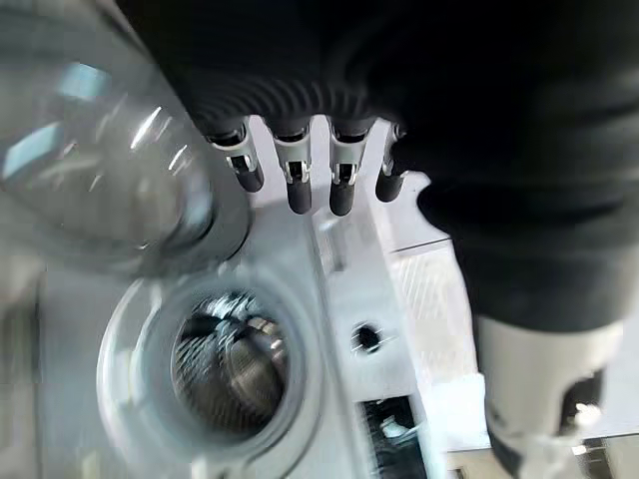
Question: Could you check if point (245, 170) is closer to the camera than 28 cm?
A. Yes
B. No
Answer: A. Yes

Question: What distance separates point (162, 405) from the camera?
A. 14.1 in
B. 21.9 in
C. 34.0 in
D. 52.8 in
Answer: B. 21.9 in

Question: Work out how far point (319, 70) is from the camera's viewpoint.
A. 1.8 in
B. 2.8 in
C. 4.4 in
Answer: B. 2.8 in

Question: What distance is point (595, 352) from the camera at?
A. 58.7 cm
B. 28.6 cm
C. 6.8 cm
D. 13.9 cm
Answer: C. 6.8 cm

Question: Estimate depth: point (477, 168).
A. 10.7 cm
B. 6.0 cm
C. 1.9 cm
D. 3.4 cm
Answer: B. 6.0 cm

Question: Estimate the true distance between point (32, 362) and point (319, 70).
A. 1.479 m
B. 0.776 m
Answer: B. 0.776 m

